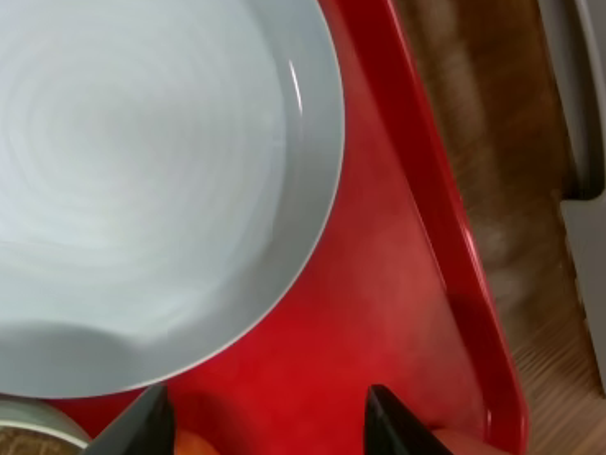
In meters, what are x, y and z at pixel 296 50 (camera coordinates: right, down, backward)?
(-0.003, -0.070, -0.211)

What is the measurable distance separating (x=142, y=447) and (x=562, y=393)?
34.0 cm

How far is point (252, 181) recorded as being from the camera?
0.22 m

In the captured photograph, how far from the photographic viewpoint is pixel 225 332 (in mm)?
205

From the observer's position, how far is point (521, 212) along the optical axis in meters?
0.30

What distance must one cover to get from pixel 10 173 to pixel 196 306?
8.4 centimetres

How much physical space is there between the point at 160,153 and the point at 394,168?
113mm

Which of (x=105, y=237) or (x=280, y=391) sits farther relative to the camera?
(x=280, y=391)

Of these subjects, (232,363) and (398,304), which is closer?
(232,363)

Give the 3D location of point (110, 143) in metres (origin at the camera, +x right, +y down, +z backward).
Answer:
(-0.071, -0.031, -0.192)

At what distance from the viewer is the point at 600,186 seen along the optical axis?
0.30 meters

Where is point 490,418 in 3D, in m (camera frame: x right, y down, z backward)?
(0.108, 0.110, -0.314)

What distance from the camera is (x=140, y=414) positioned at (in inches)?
3.10

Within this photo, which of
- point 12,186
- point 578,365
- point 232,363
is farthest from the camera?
point 578,365

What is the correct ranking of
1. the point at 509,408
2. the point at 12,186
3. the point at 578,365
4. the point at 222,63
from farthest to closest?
the point at 578,365, the point at 509,408, the point at 222,63, the point at 12,186

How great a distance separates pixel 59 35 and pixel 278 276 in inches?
4.69

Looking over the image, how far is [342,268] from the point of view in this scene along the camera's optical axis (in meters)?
0.25

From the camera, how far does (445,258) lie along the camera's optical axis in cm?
27.5

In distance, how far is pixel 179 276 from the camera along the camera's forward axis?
8.30 inches

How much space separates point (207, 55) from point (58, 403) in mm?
145

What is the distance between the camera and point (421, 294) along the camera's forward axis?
10.88 inches

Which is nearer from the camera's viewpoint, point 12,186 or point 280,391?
point 12,186
